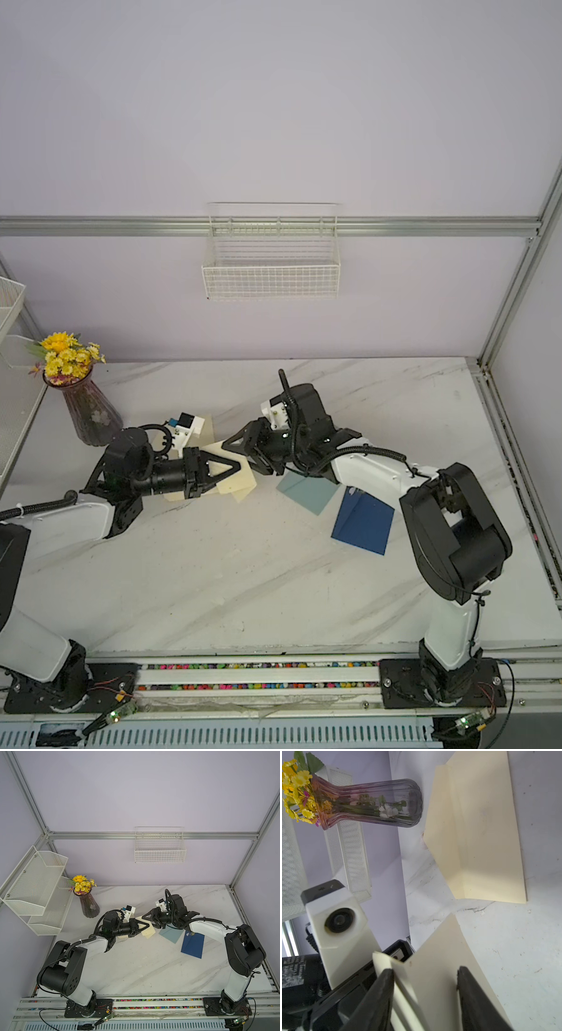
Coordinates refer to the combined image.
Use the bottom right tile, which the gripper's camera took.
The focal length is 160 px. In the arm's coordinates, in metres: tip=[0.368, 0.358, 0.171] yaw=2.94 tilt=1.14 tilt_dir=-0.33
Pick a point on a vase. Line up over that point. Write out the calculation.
Vase: at (371, 803)
Where the gripper would land: (468, 958)
Error right in the image: about -0.332 m
Error up in the image: about 0.120 m
Image right, in the arm's axes = (cos(yaw), sin(yaw)) = (cos(2.94), sin(2.94)) = (-0.980, 0.200)
Image up, in the arm's axes = (-sin(yaw), cos(yaw)) = (-0.200, -0.980)
Move = error right * image right + error up * image up = -0.332 * (-0.980, 0.200) + 0.120 * (-0.200, -0.980) = (0.301, -0.184) m
Goal = tip + move = (0.368, 0.358) + (0.301, -0.184) = (0.669, 0.174) m
Distance to move = sqrt(0.301^2 + (-0.184)^2) = 0.353 m
Already lined up (within 0.02 m)? 0.353 >= 0.02, so no
